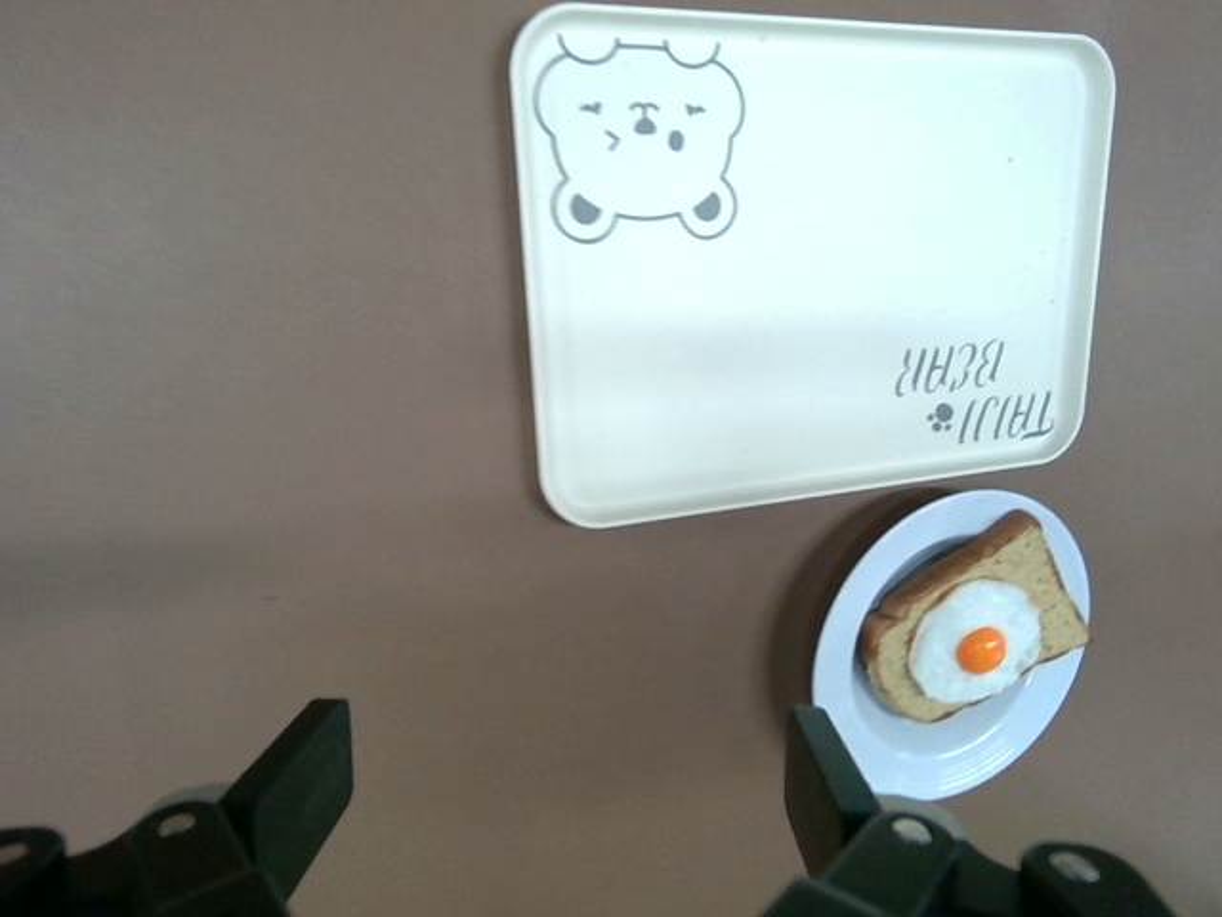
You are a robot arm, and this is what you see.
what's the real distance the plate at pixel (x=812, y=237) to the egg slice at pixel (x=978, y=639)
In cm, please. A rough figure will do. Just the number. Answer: 27
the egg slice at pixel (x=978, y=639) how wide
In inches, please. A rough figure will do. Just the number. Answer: 4
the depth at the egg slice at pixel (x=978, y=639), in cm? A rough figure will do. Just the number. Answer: 47
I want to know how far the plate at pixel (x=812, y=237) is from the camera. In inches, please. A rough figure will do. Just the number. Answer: 17
